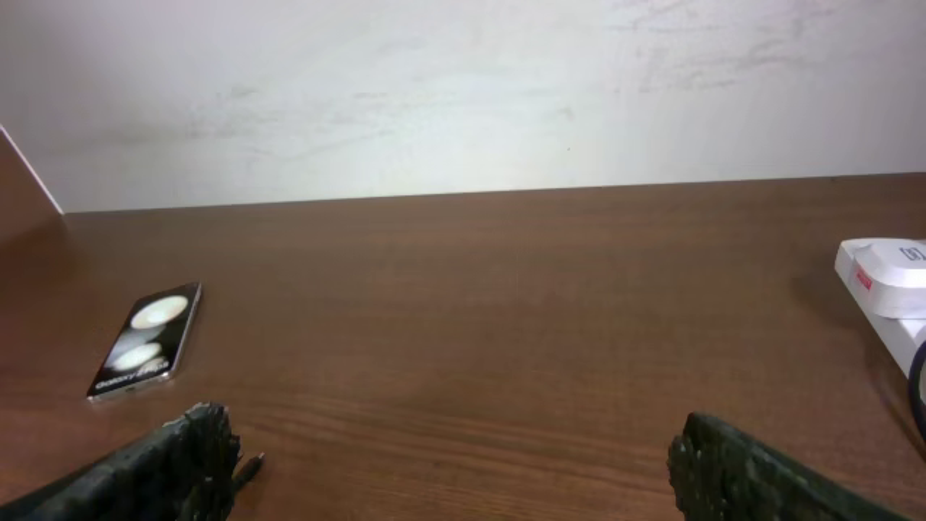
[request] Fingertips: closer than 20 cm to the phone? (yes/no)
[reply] no
